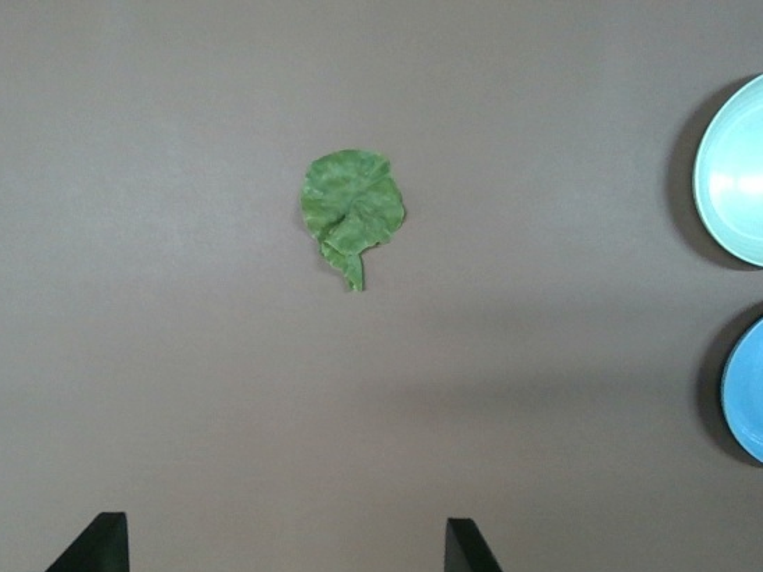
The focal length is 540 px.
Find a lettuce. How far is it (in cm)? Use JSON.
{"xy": [351, 215], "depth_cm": 57.6}
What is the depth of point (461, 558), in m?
0.13
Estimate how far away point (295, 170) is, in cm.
58.0
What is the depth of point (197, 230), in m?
0.59
